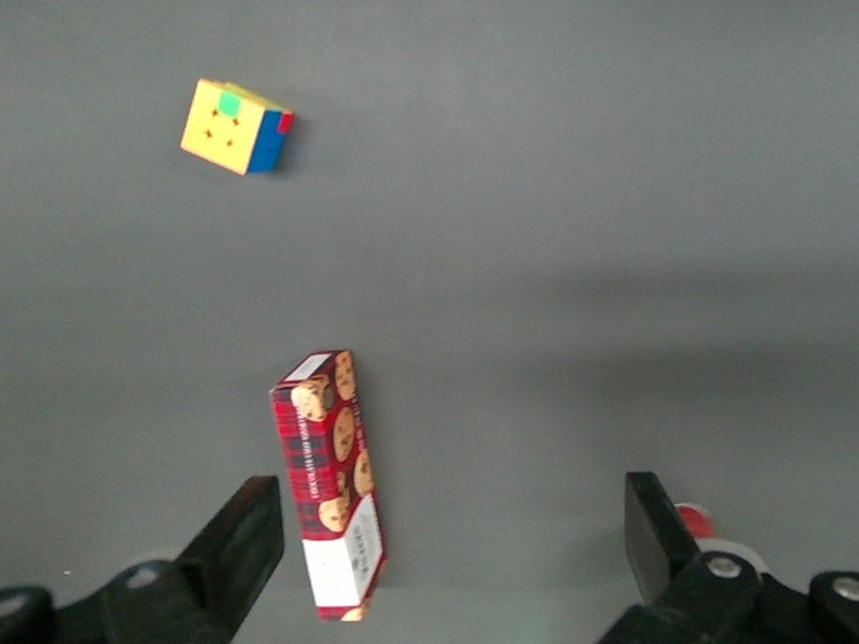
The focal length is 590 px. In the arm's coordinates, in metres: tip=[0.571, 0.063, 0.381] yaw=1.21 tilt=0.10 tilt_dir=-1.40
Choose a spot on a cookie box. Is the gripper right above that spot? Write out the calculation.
Cookie box: pixel (331, 480)
Going straight down, the gripper lands at: (511, 254)
Error right in the image ≈ -0.153 m
Error up in the image ≈ -0.184 m
Image right, in the arm's axes = (cos(yaw), sin(yaw)) = (cos(1.21), sin(1.21)) = (0.353, 0.936)
Image up, in the arm's axes = (-sin(yaw), cos(yaw)) = (-0.936, 0.353)
Move = error right × image right + error up × image up = -0.153 × (0.353, 0.936) + (-0.184) × (-0.936, 0.353) = (0.118, -0.208) m
Goal = tip + move = (0.571, 0.063) + (0.118, -0.208) = (0.689, -0.145) m
Distance to move = √(0.118² + (-0.208)²) = 0.239 m
Lined up (within 0.02 m)? 0.239 ≥ 0.02, so no
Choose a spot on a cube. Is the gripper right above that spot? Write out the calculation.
Cube: pixel (235, 128)
Going straight down, the gripper lands at: (511, 254)
Error right in the image ≈ -0.223 m
Error up in the image ≈ 0.112 m
Image right, in the arm's axes = (cos(yaw), sin(yaw)) = (cos(1.21), sin(1.21)) = (0.353, 0.936)
Image up, in the arm's axes = (-sin(yaw), cos(yaw)) = (-0.936, 0.353)
Move = error right × image right + error up × image up = -0.223 × (0.353, 0.936) + 0.112 × (-0.936, 0.353) = (-0.184, -0.169) m
Goal = tip + move = (0.571, 0.063) + (-0.184, -0.169) = (0.387, -0.106) m
Distance to move = √((-0.184)² + (-0.169)²) = 0.250 m
Lined up (within 0.02 m)? 0.250 ≥ 0.02, so no
